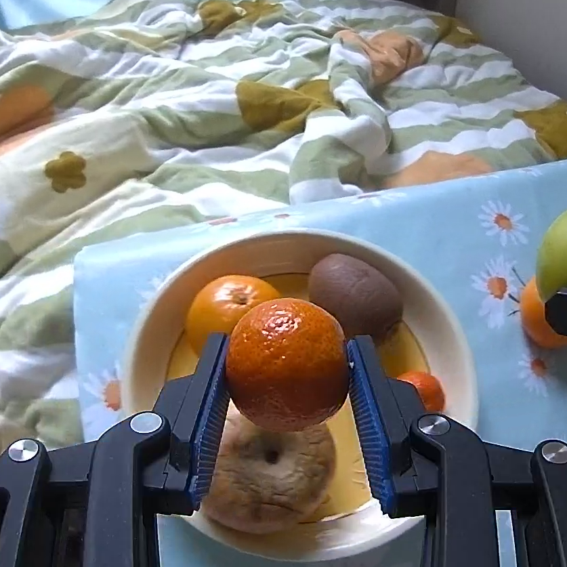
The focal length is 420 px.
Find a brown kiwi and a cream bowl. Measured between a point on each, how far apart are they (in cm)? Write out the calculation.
Brown kiwi: pixel (354, 289), depth ≈ 24.2 cm
Cream bowl: pixel (453, 346), depth ≈ 23.5 cm
Gap across the image ≈ 7.1 cm
Depth gap = 24.2 − 23.5 = 0.7 cm
Total distance = √(gap across the image² + depth gap²) = √(7.1² + 0.7²) = 7.1 cm
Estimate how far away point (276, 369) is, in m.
0.098
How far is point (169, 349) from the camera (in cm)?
23.9
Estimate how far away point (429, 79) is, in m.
0.863
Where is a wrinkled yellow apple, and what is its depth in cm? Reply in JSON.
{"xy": [274, 486], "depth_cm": 15.2}
